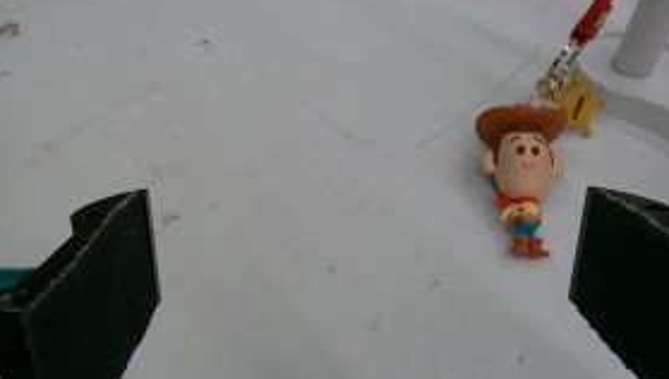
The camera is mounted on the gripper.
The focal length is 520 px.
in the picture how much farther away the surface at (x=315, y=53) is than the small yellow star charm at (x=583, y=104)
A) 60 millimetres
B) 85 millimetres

A) 60 millimetres

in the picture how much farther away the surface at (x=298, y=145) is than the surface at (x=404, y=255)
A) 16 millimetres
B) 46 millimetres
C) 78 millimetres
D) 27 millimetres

B) 46 millimetres

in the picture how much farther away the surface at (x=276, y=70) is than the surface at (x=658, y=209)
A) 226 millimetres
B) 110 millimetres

A) 226 millimetres

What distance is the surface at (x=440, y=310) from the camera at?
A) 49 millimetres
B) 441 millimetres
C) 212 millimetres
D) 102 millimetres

C) 212 millimetres

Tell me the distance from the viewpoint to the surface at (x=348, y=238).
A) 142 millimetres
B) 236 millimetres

B) 236 millimetres

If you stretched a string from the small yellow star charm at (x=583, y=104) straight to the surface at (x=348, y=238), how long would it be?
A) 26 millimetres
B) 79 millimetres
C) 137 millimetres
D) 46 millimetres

C) 137 millimetres

